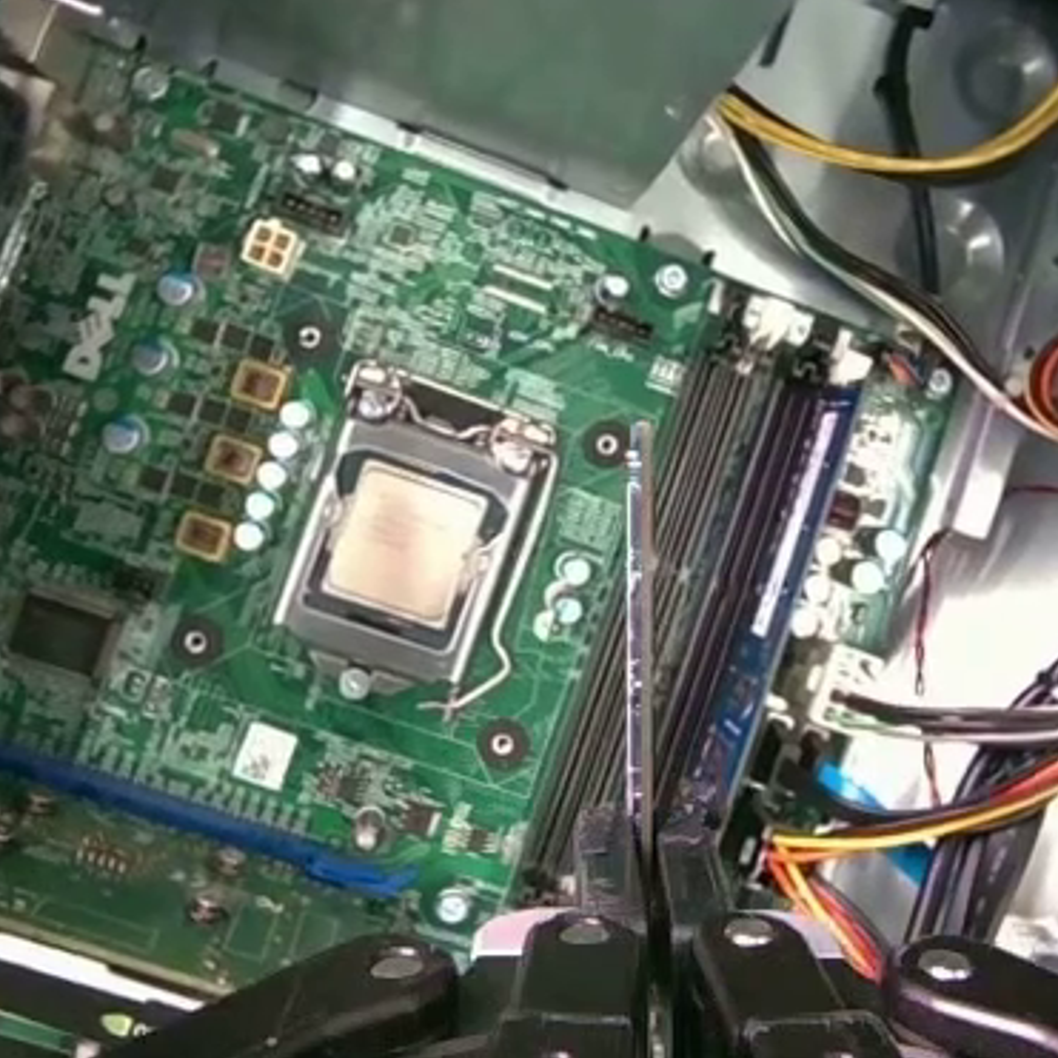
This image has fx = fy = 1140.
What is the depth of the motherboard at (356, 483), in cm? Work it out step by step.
Real span: about 18.1 cm
Opposite edges: (163, 988), (473, 179)
Span in the image = sqrt((473 - 163)^2 + (988 - 179)^2) = 866 px
Depth = focal length * real span / span in the image = 1140 * 18.1 / 866 = 23.8 cm
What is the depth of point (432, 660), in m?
0.261
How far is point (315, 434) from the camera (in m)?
0.264
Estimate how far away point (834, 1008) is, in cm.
9.0
